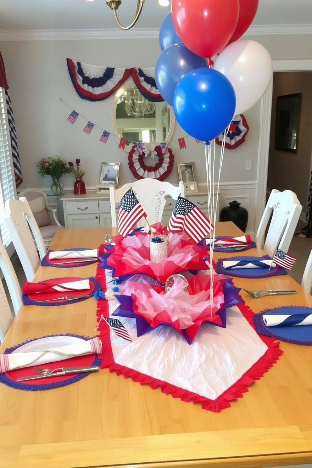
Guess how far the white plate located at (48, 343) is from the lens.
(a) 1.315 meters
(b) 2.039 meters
b
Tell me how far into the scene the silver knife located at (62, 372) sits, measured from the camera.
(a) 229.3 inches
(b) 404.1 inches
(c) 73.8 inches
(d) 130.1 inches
c
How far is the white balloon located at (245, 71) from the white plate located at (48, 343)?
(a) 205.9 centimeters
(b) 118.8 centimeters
b
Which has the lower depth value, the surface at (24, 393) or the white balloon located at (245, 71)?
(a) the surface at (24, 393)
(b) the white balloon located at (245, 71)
a
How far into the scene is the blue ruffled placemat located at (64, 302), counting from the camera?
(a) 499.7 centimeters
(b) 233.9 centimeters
b
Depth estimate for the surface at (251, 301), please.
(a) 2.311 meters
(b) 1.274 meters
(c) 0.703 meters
a
